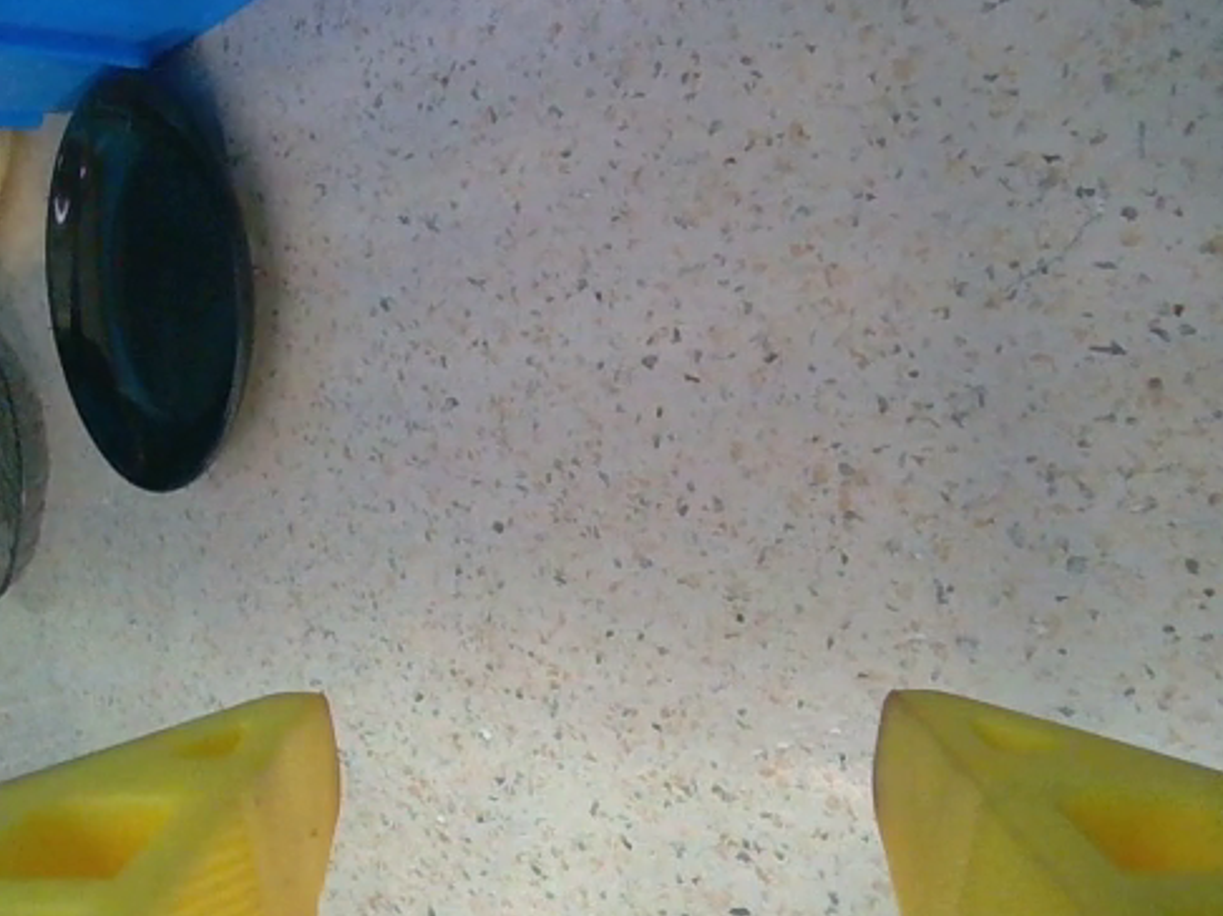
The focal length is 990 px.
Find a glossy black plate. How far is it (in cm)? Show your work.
Location: (149, 280)
Endpoints: (149, 71), (149, 491)
Size in pixels = 491 - 71 = 420 px
Real size ≈ 14.9 cm
Distance = focal length * real size / size in pixels = 990 * 14.9 / 420 = 35.1 cm
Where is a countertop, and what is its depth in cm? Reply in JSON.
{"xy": [788, 268], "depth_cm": 20.2}
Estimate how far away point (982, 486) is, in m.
0.181
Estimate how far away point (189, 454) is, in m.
0.343
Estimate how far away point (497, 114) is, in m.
0.251
